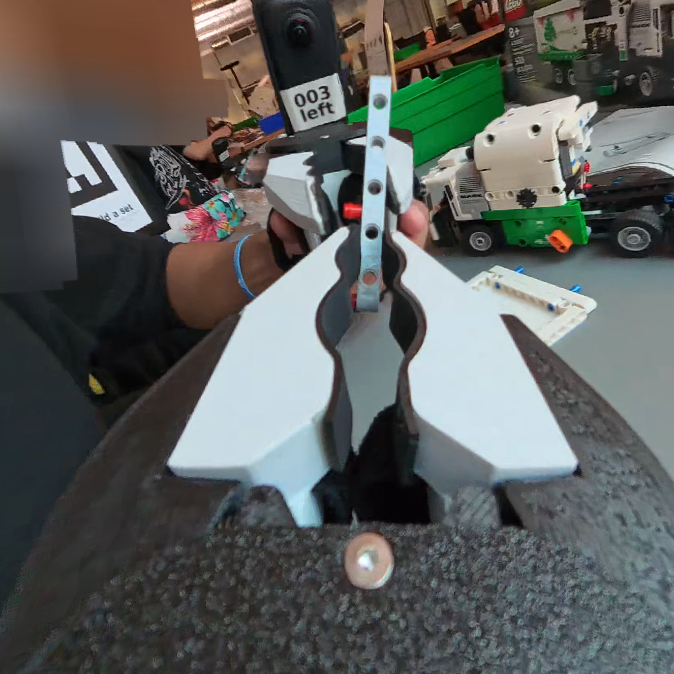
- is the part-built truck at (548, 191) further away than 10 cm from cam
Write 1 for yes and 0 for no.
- 1
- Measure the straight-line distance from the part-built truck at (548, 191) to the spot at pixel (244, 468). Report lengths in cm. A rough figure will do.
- 26 cm
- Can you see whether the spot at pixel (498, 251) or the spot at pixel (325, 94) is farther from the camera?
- The spot at pixel (498, 251)
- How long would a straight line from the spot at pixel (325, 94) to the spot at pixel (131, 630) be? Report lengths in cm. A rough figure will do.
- 27 cm
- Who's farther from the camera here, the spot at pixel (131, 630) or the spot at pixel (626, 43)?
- The spot at pixel (626, 43)
